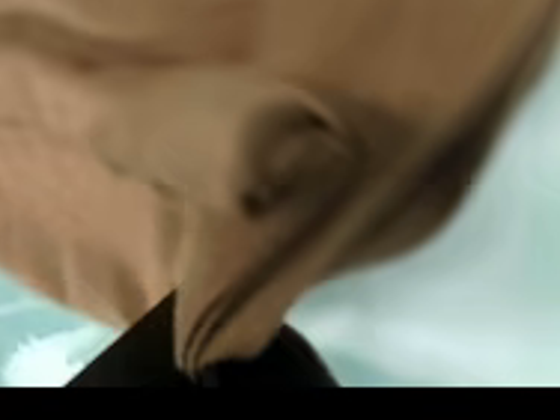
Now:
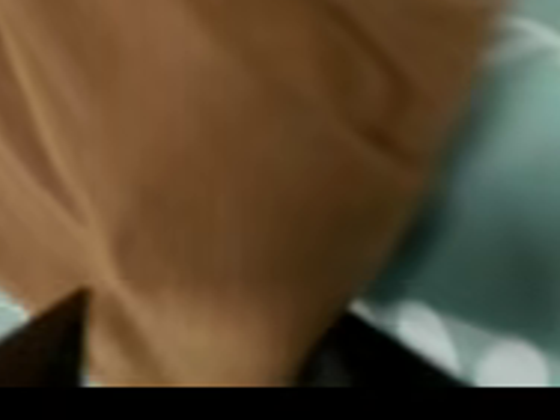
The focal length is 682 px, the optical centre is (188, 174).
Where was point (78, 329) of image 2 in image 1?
on the gripper
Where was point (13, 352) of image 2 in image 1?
on the gripper
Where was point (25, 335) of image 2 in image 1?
on the gripper
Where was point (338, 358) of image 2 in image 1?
on the gripper
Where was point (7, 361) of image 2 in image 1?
on the gripper
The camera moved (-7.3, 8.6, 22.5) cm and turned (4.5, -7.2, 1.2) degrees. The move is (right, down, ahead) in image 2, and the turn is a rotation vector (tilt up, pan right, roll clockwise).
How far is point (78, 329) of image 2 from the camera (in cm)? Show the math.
Same point in image 1: it moves with the camera, so can't triangulate
Estimated depth ~ 17.9 cm
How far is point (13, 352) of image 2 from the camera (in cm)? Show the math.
Same point in image 1: it moves with the camera, so can't triangulate
Estimated depth ~ 14.7 cm
